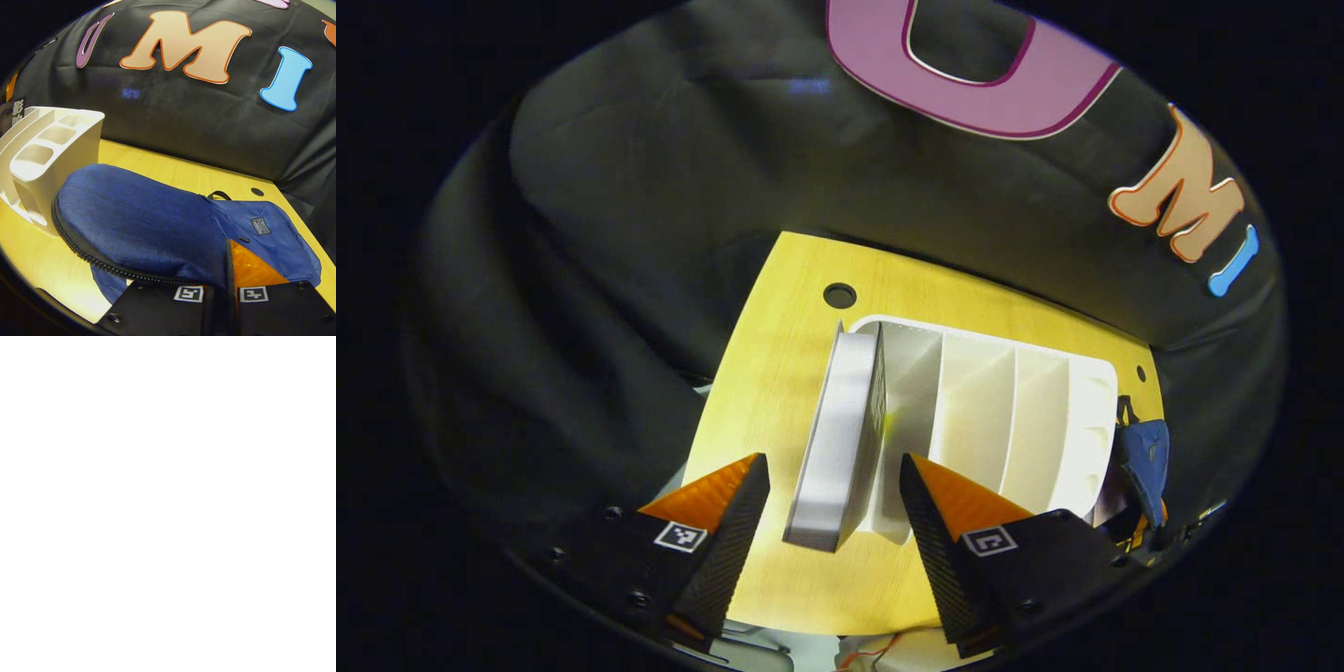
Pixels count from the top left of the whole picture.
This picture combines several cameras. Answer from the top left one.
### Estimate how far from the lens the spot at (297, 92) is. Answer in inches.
14.9 in.

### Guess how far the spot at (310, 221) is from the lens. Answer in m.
0.596 m.

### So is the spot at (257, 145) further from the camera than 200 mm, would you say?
Yes.

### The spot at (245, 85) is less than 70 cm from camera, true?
Yes.

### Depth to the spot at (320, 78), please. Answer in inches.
12.5 in.

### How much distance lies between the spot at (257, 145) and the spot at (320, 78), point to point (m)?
0.430 m.

